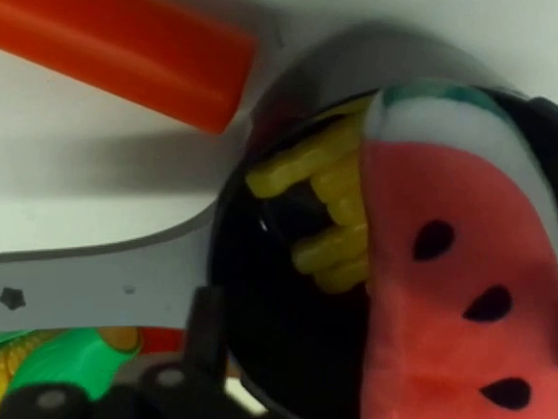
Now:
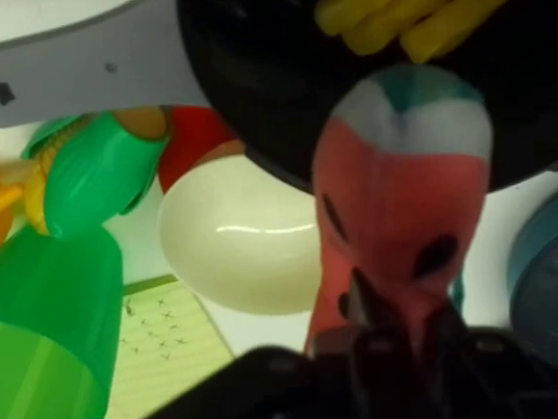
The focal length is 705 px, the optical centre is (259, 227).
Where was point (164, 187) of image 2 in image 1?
hidden
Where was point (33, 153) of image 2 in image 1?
out of view
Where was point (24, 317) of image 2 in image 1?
out of view
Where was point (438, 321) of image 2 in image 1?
on the gripper
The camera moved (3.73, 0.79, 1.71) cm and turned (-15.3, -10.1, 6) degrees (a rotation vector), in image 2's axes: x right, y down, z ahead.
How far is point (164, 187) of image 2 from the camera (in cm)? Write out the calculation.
In image 1: hidden, so can't triangulate
Depth by eye ≈ 28.1 cm
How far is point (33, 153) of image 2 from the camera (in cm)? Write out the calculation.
In image 1: out of view, so can't triangulate
Depth by eye ≈ 27.9 cm
